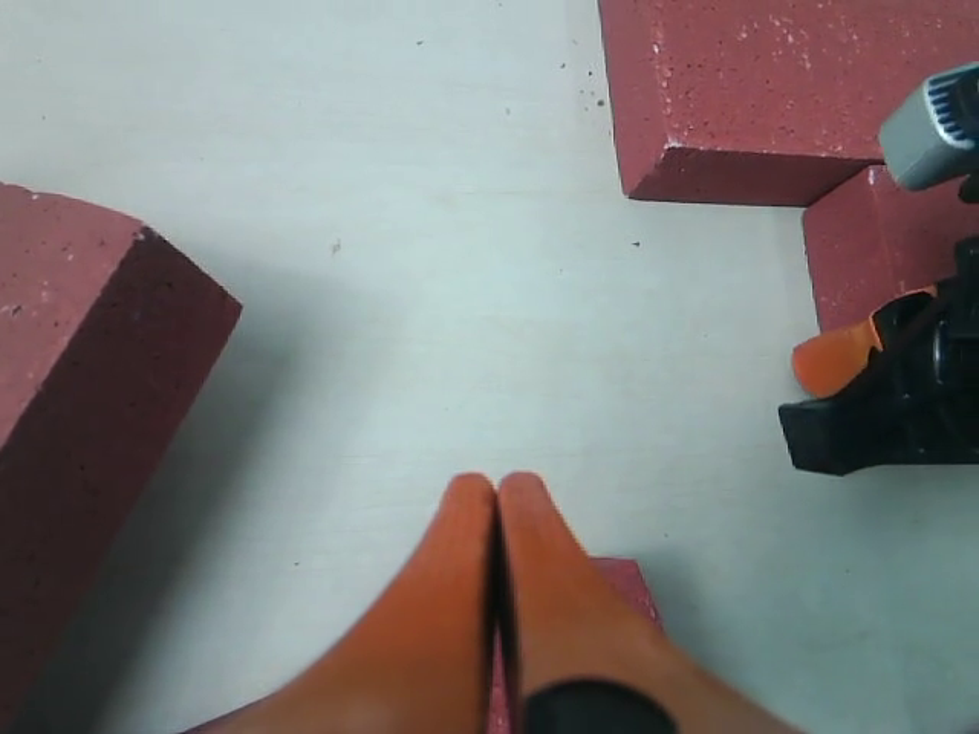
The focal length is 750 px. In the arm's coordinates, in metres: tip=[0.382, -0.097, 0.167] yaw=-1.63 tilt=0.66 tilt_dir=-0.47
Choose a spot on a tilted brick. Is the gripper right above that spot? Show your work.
Tilted brick: at (77, 396)
Spot straight below the gripper: (351, 522)
Error right in the picture ≈ -0.080 m
Error up in the picture ≈ 0.032 m
Picture right, in the arm's axes = (cos(yaw), sin(yaw)) = (cos(-1.63), sin(-1.63)) = (-0.059, -0.998)
Picture up, in the arm's axes = (-sin(yaw), cos(yaw)) = (0.998, -0.059)
Move = error right · picture right + error up · picture up = -0.080 · (-0.059, -0.998) + 0.032 · (0.998, -0.059) = (0.037, 0.078) m
Target = tip + move = (0.382, -0.097) + (0.037, 0.078) = (0.419, -0.019) m
Distance to move = √(0.037² + 0.078²) = 0.086 m
Lined up (within 0.02 m)? 0.086 ≥ 0.02, so no
